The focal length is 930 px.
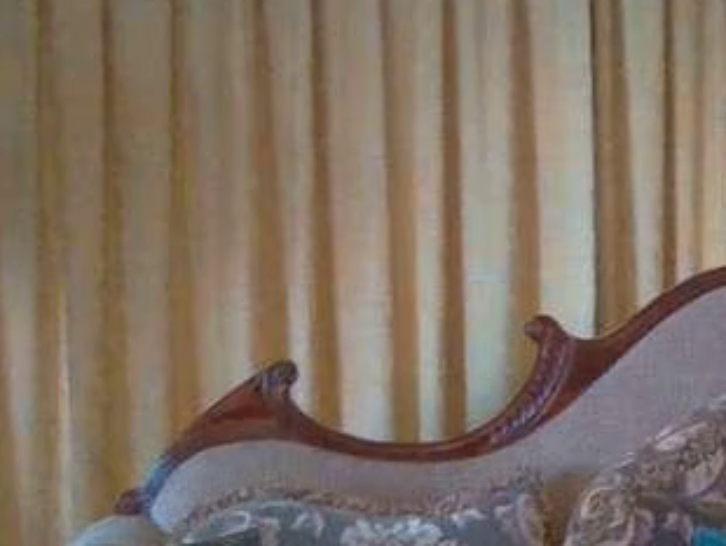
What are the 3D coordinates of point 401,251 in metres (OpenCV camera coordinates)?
(0.107, -0.054, 2.470)

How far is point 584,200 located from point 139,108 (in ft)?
3.89

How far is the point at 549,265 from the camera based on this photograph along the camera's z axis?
8.105 feet

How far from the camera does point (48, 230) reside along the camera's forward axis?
2.45 meters

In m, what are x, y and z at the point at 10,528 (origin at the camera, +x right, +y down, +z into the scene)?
(-0.920, 0.672, 2.450)

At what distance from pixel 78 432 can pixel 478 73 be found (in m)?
1.42

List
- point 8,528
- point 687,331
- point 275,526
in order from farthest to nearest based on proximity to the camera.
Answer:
1. point 8,528
2. point 687,331
3. point 275,526

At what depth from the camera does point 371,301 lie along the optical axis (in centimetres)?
246.9

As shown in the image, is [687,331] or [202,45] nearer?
[687,331]

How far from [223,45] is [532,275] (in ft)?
3.31

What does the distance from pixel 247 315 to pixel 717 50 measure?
1.48 meters

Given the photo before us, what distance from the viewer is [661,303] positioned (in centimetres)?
195.9

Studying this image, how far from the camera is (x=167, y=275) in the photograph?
245.9cm

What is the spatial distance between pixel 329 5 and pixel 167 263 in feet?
2.60

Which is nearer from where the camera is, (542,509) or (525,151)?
(542,509)

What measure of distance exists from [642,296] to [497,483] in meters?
0.93

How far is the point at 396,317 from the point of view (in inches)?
97.23

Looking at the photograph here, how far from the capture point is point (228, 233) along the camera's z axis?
2.46m

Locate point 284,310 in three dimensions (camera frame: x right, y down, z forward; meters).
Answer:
(-0.202, 0.102, 2.464)

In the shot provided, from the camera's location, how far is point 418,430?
245.4cm

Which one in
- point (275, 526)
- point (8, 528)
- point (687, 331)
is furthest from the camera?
point (8, 528)

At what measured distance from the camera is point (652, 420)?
1855 mm

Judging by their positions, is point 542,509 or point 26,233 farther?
point 26,233
